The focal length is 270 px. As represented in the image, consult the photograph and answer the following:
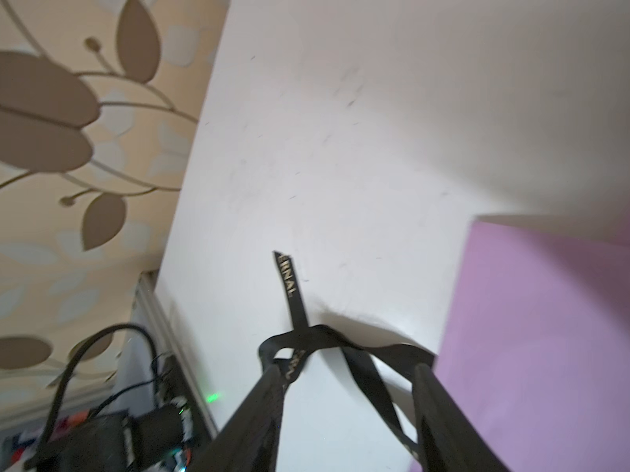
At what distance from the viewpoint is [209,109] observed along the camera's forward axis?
459mm

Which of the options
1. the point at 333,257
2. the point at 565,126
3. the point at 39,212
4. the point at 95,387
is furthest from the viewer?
the point at 95,387

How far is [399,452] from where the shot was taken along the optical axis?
0.672 ft

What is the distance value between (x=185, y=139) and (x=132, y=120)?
8.5cm

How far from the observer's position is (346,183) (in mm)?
251

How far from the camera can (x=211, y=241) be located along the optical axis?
431 millimetres

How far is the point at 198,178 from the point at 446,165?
1.346 feet

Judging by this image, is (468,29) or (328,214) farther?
(328,214)

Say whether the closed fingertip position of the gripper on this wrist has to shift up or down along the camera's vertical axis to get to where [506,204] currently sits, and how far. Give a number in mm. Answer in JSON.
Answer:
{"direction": "up", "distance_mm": 67}

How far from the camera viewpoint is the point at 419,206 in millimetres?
199

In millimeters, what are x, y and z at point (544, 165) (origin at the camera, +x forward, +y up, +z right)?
(145, 41, 141)

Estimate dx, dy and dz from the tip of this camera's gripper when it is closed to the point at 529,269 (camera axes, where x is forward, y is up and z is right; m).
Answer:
(0.053, 0.029, 0.121)

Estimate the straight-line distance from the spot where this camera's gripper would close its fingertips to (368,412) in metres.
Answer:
0.17

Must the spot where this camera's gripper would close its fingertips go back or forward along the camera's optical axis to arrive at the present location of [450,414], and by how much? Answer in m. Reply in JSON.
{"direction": "back", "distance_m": 0.027}

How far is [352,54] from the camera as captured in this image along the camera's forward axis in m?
0.25

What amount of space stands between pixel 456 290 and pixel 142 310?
2.045ft

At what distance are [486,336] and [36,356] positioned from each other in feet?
2.58

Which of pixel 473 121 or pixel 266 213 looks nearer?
pixel 473 121

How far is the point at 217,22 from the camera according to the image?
0.49 m

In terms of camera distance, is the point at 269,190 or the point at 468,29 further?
the point at 269,190

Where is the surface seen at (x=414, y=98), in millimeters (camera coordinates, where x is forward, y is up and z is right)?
(206, 106, 83)

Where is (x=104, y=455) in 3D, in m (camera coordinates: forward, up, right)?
(0.336, -0.229, -0.232)

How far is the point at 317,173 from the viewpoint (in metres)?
0.28

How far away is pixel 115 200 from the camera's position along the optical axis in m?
0.53

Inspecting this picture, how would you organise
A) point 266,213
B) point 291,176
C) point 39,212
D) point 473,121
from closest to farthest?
point 473,121 < point 291,176 < point 266,213 < point 39,212

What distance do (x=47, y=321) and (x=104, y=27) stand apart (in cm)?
49.7

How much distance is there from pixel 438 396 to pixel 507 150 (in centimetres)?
15.8
